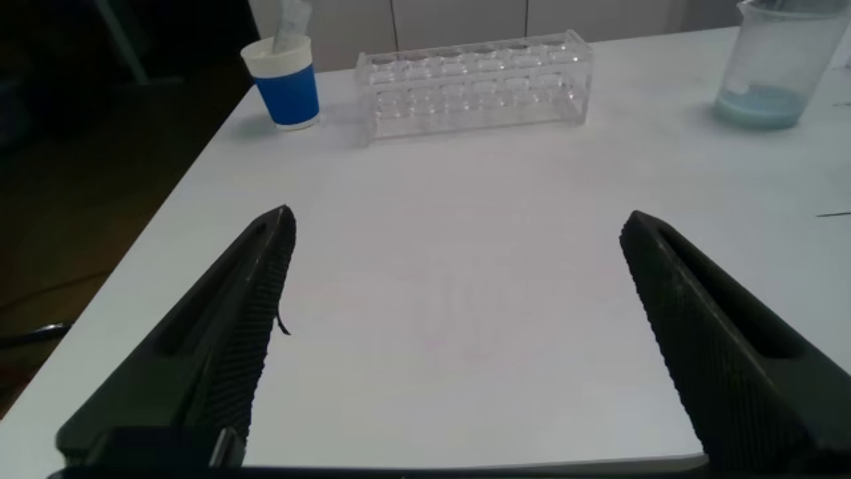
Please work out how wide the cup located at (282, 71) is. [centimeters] about 6.2 cm
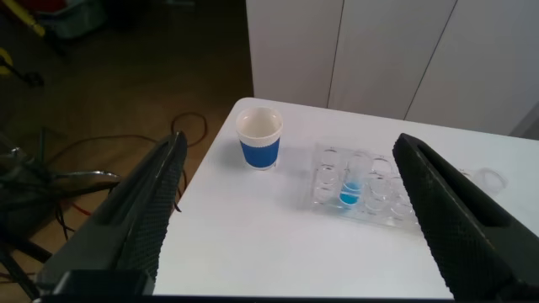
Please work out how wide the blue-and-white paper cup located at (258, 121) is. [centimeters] about 6.3 cm
